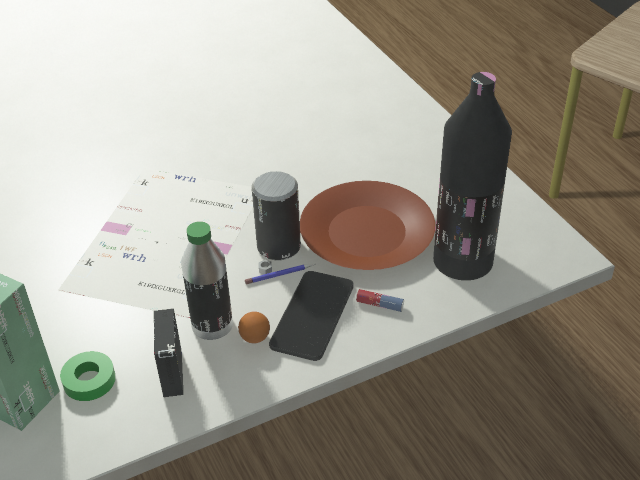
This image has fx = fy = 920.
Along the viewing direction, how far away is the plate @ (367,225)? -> 141 cm.
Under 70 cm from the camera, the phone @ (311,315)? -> No.
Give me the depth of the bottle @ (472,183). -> 121 cm.
